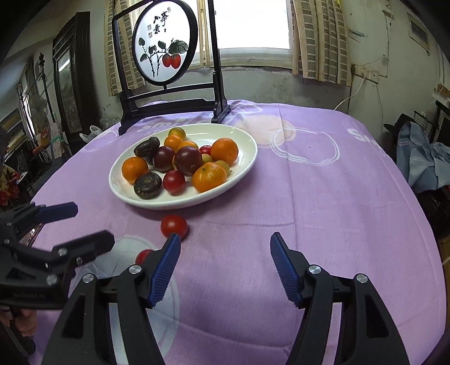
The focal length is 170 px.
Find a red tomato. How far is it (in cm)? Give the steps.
Position in the image: (172, 223)
Edges: (160, 224), (188, 228)
Size in the image = √((188 - 160)² + (228 - 224)²) = 28 px
Real size ≈ 3.2 cm
Distance = focal length · real size / size in the image = 170 · 3.2 / 28 = 19.4 cm
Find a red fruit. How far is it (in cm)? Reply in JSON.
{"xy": [166, 58], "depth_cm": 35.9}
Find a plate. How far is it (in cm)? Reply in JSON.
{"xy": [207, 133], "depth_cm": 35.5}
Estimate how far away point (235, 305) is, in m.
0.132
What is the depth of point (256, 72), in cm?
84.3
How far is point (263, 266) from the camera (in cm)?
15.9
